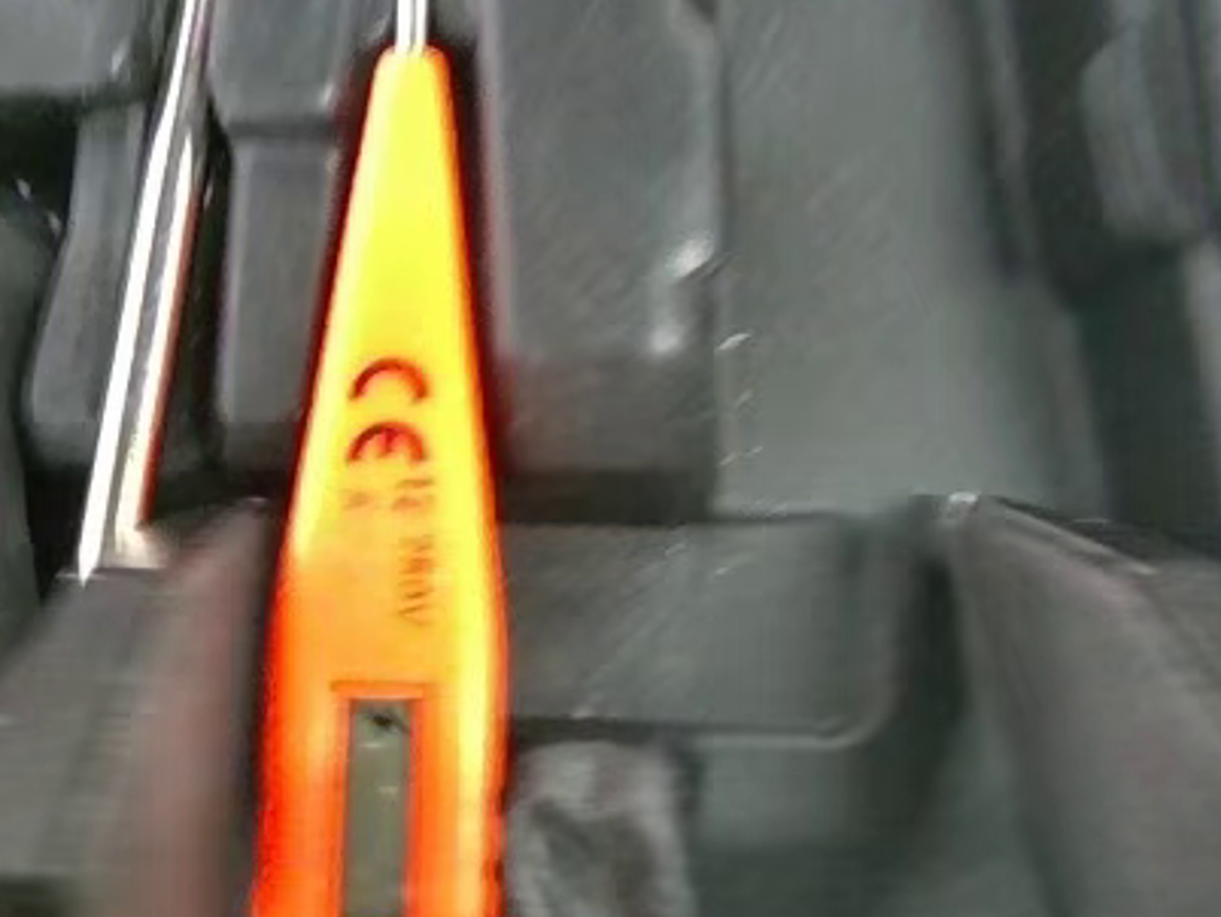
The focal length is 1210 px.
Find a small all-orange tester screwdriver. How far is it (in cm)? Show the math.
Pixel: (378, 623)
Opposite edges: (291, 502), (497, 514)
Span in the image = √((497 - 291)² + (514 - 502)²) = 206 px
Physical span ≈ 1.5 cm
Depth = focal length × physical span / span in the image = 1210 × 1.5 / 206 = 8.8 cm
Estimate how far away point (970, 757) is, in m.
0.102
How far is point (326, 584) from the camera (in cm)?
8.8
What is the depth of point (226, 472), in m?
0.097
